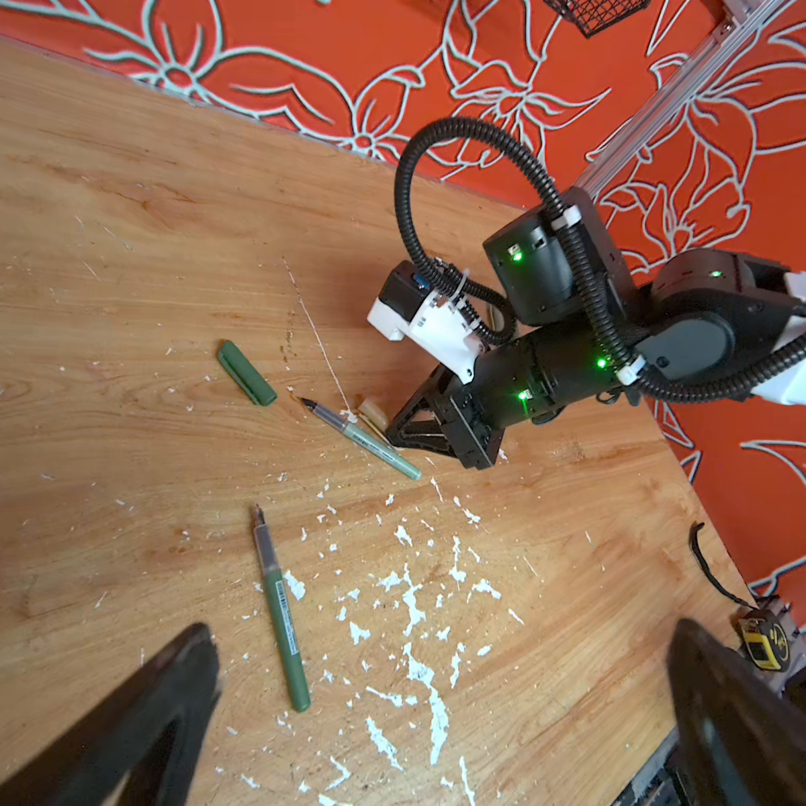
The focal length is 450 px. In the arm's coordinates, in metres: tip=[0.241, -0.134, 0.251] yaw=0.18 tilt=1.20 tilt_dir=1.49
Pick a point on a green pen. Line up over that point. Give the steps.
Green pen: at (274, 586)
Going straight down, the gripper lands at: (204, 715)
Gap right in the image ≈ 0.023 m
Gap up in the image ≈ 0.066 m
Image right, in the arm's axes = (cos(yaw), sin(yaw)) = (cos(0.18), sin(0.18)) = (0.984, 0.179)
Image up, in the arm's axes = (-sin(yaw), cos(yaw)) = (-0.179, 0.984)
Move = gap right · image right + gap up · image up = 0.023 · (0.984, 0.179) + 0.066 · (-0.179, 0.984) = (0.011, 0.069) m
Goal = tip + move = (0.241, -0.134) + (0.011, 0.069) = (0.252, -0.065) m
Distance to move = √(0.011² + 0.069²) = 0.070 m
Lined up to begin with (within 0.02 m)? 0.070 ≥ 0.02, so no
